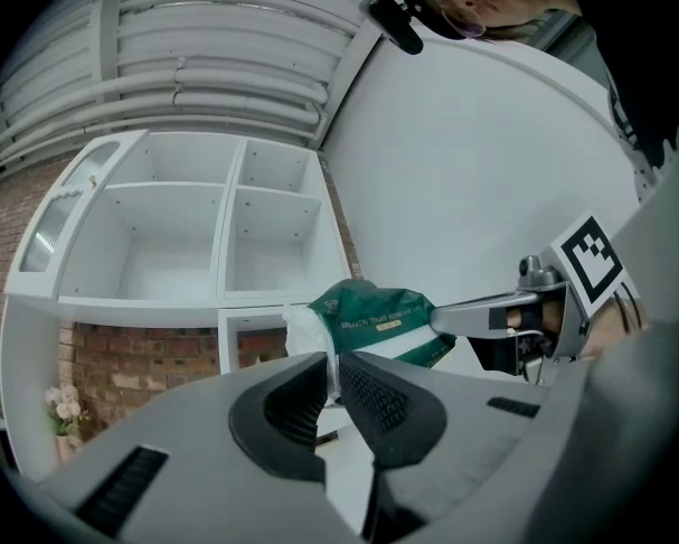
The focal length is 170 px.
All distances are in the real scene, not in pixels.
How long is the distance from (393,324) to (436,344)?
62mm

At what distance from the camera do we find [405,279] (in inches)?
25.37

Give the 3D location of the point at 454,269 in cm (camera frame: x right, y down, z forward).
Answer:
(35.8, -0.8, 47.1)

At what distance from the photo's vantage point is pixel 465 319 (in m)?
0.129

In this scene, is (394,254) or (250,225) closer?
(250,225)

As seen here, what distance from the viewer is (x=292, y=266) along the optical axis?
0.627m

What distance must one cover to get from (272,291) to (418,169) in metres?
0.673

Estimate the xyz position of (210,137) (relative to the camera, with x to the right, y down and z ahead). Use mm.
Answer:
(-467, -498, 423)

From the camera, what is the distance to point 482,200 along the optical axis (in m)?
0.384

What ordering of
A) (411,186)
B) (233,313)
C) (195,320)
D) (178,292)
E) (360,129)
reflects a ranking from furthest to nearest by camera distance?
1. (360,129)
2. (411,186)
3. (178,292)
4. (195,320)
5. (233,313)

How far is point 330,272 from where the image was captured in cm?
45.9

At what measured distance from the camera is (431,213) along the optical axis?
54.2 cm

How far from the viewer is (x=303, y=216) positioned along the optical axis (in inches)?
21.56

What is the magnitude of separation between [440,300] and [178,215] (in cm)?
87.3

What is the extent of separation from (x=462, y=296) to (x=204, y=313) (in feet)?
2.182

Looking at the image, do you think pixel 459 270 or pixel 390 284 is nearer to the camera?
pixel 459 270

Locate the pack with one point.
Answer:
[371, 315]

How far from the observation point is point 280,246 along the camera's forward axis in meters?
0.636
